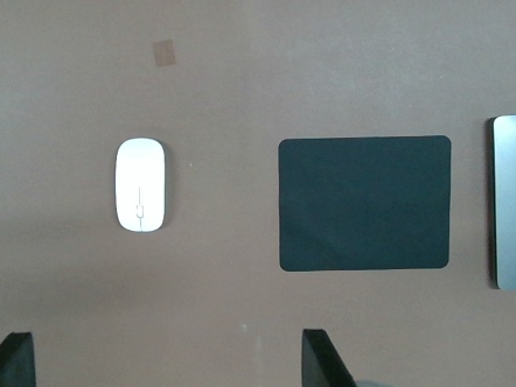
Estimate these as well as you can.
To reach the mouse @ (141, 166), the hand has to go left.
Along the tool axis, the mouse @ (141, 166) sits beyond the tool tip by 378 mm.
